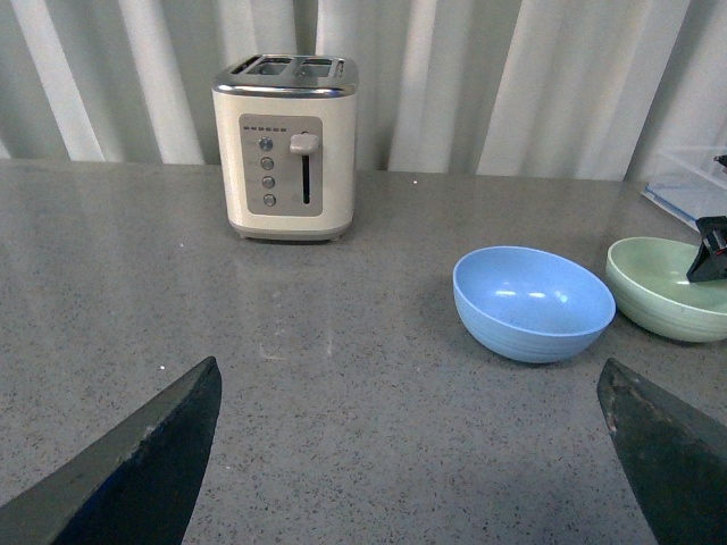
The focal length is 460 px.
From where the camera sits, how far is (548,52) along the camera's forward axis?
2.196 feet

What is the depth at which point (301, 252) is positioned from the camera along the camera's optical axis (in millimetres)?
530

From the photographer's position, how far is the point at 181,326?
408 millimetres

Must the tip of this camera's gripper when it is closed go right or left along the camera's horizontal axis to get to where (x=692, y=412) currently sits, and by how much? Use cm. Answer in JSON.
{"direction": "right", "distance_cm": 5.0}

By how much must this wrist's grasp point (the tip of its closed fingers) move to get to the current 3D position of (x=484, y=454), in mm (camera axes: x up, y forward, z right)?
(-98, 205, 73)

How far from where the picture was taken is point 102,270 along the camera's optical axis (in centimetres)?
48.2

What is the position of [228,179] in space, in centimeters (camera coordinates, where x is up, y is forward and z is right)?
(10.9, 49.7, -14.7)

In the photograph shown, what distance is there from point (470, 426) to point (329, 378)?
0.11 m

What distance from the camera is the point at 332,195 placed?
0.50 metres

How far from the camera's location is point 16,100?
730mm

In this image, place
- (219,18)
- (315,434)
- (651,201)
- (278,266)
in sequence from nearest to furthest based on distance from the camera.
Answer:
(315,434), (278,266), (219,18), (651,201)

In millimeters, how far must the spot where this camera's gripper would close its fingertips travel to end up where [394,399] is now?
254

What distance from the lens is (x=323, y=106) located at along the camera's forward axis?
44.8cm

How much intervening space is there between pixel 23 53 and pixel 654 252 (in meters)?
0.91

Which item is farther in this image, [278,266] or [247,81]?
[278,266]

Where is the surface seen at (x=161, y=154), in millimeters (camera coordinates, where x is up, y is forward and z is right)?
(213, 772, -345)

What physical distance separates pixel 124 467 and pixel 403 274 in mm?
439

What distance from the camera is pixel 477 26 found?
668 millimetres

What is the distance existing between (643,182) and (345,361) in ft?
2.26

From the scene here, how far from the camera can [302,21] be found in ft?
2.23

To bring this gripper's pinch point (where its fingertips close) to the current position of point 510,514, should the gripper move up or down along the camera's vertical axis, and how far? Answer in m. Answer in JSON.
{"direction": "down", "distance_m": 0.121}

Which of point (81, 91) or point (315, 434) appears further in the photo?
point (81, 91)

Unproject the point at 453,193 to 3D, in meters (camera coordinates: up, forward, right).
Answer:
(0.133, 0.708, 0.141)

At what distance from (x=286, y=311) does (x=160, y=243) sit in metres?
0.21

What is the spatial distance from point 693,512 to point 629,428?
1.7cm

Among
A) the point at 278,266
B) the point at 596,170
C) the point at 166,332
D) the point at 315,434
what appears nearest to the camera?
the point at 315,434

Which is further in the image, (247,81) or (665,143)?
(665,143)
